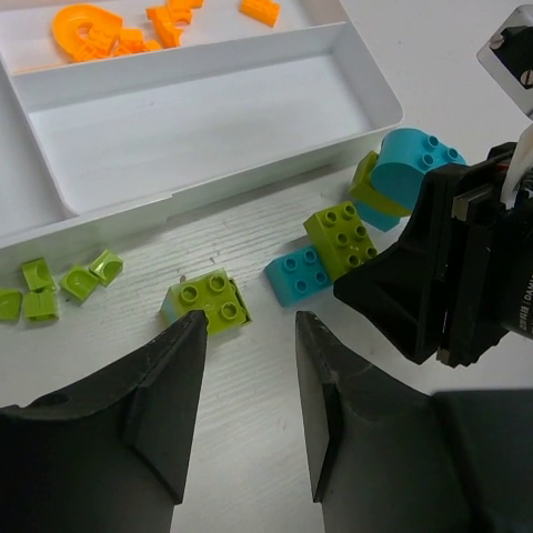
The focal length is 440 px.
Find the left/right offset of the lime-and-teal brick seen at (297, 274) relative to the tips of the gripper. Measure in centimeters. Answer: Right 2.2 centimeters.
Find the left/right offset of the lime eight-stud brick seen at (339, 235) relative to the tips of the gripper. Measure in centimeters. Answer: Right 5.0 centimeters.
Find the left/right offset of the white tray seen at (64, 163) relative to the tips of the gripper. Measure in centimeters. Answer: Left 12.8 centimeters.
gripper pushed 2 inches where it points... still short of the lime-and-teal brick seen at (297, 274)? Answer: Yes.
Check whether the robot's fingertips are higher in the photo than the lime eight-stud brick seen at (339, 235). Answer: No.
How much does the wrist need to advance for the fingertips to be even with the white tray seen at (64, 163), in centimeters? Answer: About 14.9 centimeters.
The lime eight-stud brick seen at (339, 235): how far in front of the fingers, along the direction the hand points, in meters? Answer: About 0.118 meters.
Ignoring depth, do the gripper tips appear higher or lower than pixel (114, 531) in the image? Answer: Higher.
